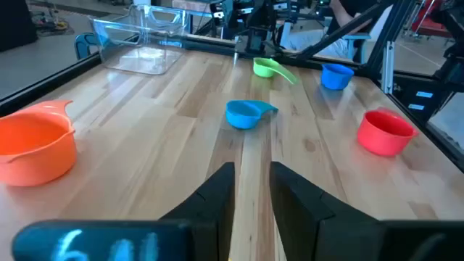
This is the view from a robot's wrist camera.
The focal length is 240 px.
Would the gripper's fingertips need to travel more than 15 centimetres in a straight line to reach the red cup located at column 388, row 140?
Yes.
State whether the orange measuring cup located at column 27, row 134 lies to the right or left of the red cup located at column 388, row 140 as seen in the image.
Left.
Moving 30 centimetres along the pointing direction, do the gripper's fingertips undershoot the orange measuring cup located at column 27, row 134?
No.
